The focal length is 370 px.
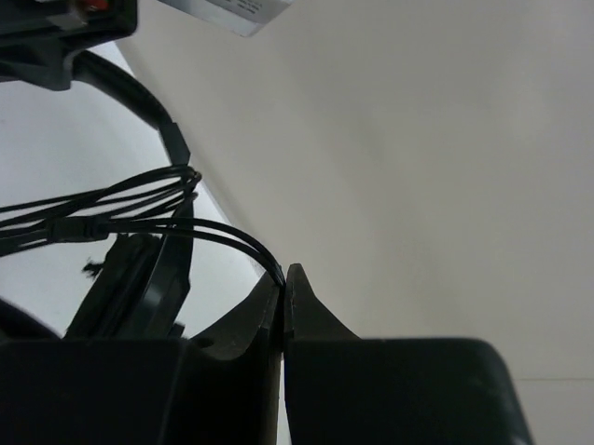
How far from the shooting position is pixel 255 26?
12.7 centimetres

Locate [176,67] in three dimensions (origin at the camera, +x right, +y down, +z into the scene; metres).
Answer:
(-0.174, -0.225, 0.533)

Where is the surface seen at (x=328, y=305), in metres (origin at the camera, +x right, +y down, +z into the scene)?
(0.057, 0.150, 0.662)

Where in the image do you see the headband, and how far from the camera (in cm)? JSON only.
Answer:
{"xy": [149, 112], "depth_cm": 20.1}

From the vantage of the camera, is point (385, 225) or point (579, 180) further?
point (385, 225)

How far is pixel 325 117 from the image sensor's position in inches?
18.91

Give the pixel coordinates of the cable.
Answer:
[243,235]

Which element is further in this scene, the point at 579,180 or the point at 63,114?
the point at 63,114

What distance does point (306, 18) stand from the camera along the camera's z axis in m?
0.427

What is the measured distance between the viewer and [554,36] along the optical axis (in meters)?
0.348

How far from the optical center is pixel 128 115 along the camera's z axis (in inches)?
20.36

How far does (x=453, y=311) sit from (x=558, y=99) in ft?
1.058

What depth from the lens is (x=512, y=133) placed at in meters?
0.403

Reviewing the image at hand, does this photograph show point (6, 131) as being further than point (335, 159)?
No

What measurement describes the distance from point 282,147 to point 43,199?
299 millimetres

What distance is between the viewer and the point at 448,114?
0.419 m

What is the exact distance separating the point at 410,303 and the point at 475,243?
5.89 inches

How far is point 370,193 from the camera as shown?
1.677 feet

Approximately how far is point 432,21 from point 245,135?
0.932ft
